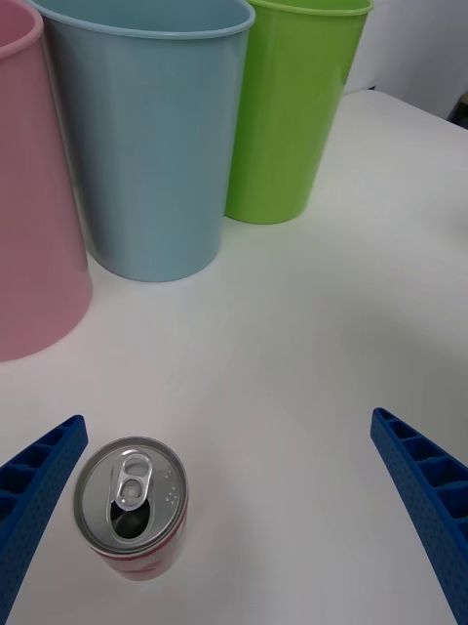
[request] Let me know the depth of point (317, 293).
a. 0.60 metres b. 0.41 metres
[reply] b
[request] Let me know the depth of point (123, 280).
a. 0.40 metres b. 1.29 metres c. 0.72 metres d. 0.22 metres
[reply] a
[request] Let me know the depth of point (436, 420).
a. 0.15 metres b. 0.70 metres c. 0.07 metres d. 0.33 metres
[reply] d
